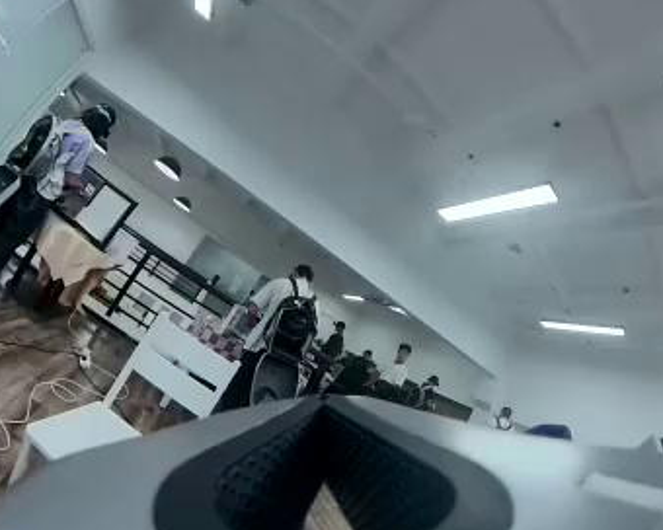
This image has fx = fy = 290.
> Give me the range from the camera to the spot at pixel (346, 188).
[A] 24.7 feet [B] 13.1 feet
B
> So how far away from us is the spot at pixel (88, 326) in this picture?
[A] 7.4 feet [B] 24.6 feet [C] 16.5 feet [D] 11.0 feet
A
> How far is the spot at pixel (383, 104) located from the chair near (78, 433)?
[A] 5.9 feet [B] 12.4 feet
B
